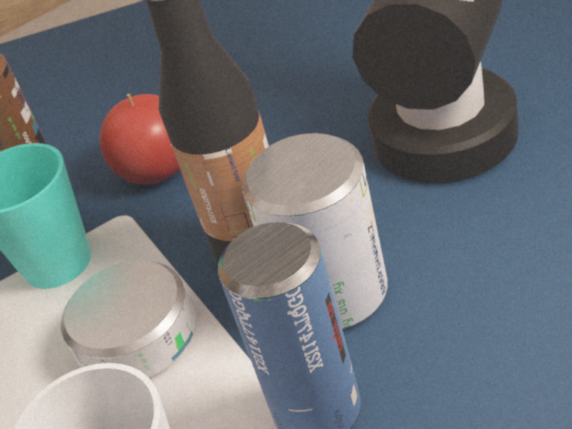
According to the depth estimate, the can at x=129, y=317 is 58.4 cm from the camera.
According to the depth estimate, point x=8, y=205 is 68.0 cm from the camera.
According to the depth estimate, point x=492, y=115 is 65.8 cm from the camera.
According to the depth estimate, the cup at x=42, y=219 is 62.7 cm from the camera.
